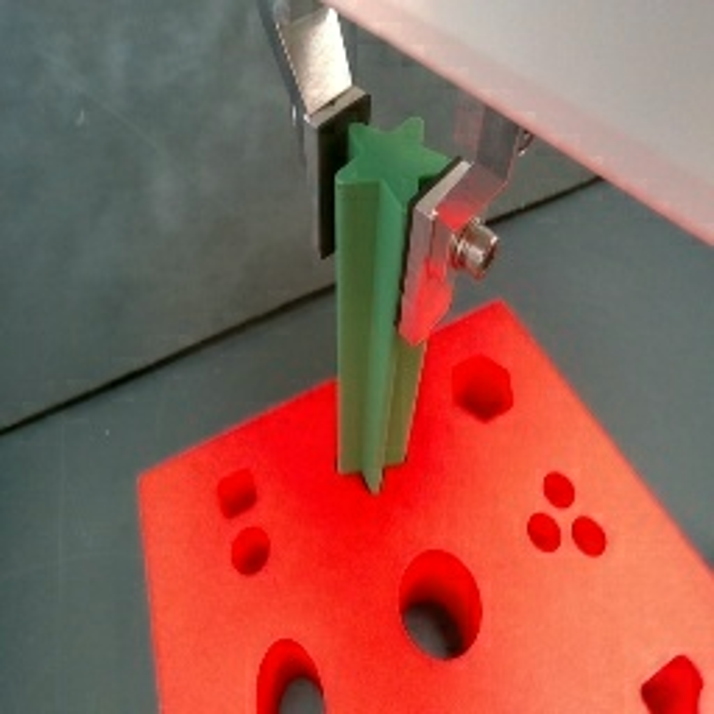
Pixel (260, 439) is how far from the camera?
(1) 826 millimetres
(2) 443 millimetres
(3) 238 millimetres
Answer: (3) 238 millimetres
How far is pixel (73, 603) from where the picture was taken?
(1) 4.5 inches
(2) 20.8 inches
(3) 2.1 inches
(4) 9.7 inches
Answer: (4) 9.7 inches
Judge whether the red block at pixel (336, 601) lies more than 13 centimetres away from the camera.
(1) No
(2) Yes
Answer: (2) Yes
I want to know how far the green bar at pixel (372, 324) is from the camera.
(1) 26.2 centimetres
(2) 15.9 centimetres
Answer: (2) 15.9 centimetres
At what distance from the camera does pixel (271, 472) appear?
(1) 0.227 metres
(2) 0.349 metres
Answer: (1) 0.227 metres
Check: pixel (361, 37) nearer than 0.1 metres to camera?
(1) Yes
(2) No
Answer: (2) No
